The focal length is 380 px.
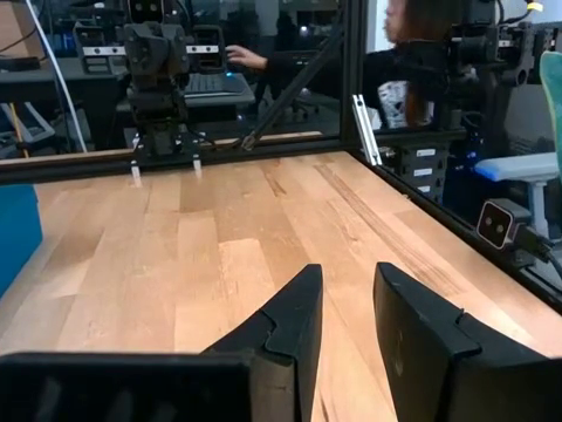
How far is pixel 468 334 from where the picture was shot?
0.06 meters

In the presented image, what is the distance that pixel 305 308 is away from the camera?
0.245 ft

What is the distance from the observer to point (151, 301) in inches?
14.43

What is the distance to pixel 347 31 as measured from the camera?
2.241 ft

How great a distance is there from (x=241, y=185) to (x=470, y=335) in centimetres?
57.9

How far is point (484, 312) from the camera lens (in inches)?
12.66

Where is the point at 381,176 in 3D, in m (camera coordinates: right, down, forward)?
(0.176, -0.060, 0.653)

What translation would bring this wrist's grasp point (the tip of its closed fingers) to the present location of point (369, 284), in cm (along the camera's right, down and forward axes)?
(6.8, 5.3, 26.2)

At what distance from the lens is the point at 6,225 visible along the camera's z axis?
39.8cm

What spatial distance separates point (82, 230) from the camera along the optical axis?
512 millimetres

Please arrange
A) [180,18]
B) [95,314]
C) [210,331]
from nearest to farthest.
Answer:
[210,331] → [95,314] → [180,18]

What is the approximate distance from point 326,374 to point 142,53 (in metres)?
0.44

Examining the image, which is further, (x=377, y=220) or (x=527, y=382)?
(x=377, y=220)

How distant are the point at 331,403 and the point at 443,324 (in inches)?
8.49

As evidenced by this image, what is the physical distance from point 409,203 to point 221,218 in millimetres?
267

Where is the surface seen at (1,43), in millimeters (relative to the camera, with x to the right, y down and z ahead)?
(-756, -454, 1100)

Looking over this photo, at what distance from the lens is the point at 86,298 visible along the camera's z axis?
37.9 cm

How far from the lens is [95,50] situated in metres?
0.49

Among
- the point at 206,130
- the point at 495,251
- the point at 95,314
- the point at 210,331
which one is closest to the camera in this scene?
the point at 210,331

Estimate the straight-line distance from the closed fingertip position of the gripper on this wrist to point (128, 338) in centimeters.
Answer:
27.5

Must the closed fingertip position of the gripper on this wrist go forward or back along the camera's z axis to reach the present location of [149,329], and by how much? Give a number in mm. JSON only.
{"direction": "forward", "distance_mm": 224}

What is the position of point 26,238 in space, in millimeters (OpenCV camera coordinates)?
(-281, 31, 443)

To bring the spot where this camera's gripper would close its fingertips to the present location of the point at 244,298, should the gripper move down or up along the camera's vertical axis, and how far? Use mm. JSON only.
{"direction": "down", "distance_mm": 62}

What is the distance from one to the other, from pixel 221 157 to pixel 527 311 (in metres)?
0.57

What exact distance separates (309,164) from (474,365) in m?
0.67

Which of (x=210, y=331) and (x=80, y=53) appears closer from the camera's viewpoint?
(x=210, y=331)

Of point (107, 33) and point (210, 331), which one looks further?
point (107, 33)
